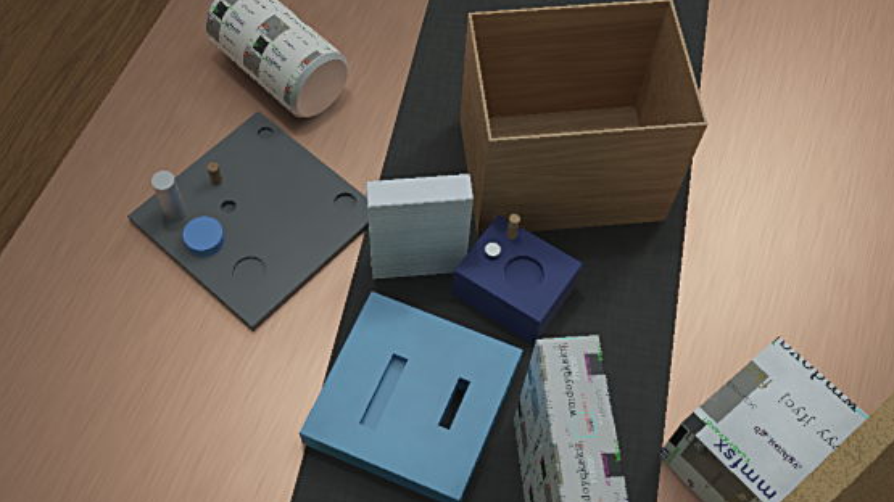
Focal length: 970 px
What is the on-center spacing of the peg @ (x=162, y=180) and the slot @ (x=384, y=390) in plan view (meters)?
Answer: 0.241 metres
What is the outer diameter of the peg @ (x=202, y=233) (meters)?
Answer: 0.032 metres
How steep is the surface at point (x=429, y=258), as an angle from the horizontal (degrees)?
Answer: 90°
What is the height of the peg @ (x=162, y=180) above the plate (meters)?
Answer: 0.047 metres
